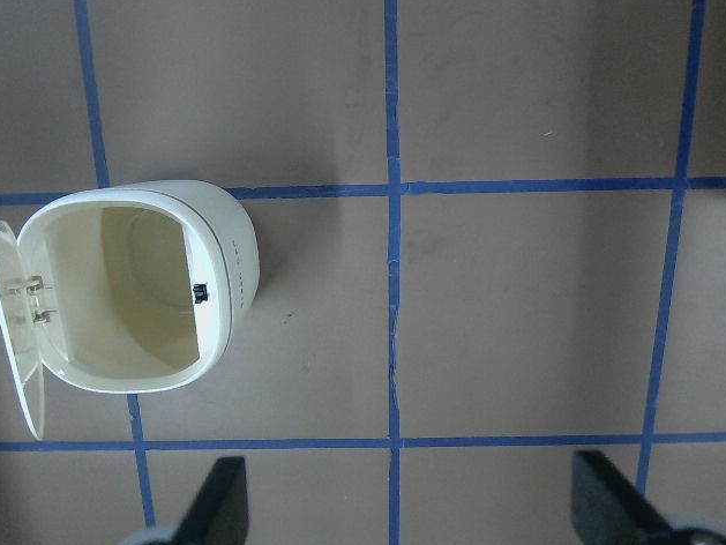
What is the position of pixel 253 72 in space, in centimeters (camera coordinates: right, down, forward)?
(-8.7, -15.8, 42.1)

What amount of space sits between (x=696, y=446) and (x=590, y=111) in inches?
13.04

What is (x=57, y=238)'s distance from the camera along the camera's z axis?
1.150 ft

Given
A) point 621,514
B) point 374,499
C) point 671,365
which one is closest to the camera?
point 621,514

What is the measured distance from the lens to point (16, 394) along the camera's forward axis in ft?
1.655

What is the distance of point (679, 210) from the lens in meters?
0.440

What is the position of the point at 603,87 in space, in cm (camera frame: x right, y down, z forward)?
(18.9, -14.6, 41.6)

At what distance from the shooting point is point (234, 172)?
1.451 ft

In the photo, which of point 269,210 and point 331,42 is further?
point 269,210

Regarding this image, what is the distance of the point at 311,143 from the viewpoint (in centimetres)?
43.4

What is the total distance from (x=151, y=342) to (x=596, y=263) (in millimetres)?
373

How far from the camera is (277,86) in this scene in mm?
423

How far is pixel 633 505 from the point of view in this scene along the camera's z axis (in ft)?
0.379

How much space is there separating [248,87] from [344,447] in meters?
0.333

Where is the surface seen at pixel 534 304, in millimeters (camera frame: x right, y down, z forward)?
(151, 28, 466)

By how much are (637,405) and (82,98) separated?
0.550m

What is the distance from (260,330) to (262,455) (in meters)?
0.128

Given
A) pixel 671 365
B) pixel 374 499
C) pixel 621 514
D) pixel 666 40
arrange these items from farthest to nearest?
pixel 374 499 > pixel 671 365 > pixel 666 40 > pixel 621 514

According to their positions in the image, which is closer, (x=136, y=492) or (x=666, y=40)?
(x=666, y=40)

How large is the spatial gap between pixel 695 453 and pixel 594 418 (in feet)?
0.349

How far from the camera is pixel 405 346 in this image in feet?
1.574

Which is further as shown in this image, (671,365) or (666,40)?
(671,365)

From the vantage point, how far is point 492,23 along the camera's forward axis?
1.333 ft
